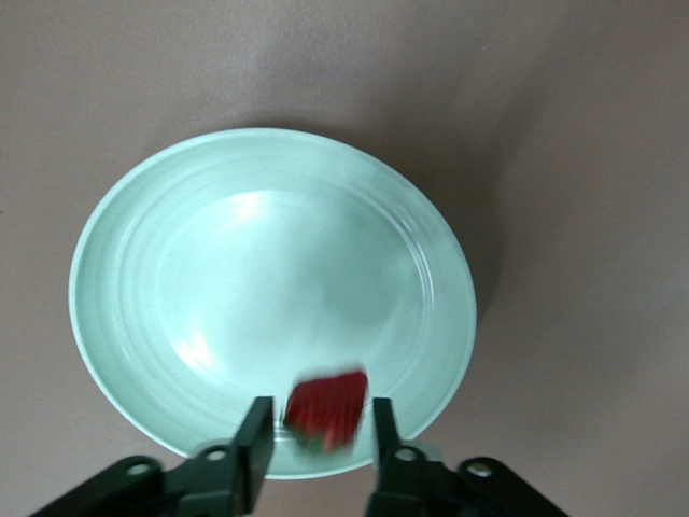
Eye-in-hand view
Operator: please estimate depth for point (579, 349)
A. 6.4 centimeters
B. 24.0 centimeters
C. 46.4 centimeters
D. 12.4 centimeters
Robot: B
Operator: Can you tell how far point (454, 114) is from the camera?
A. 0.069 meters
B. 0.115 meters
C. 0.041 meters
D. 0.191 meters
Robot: D
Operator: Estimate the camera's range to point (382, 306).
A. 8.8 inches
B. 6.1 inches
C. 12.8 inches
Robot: A
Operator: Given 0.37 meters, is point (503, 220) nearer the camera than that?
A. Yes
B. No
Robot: A
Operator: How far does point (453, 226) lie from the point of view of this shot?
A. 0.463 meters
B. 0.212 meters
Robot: B
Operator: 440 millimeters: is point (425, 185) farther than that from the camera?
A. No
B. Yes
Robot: A
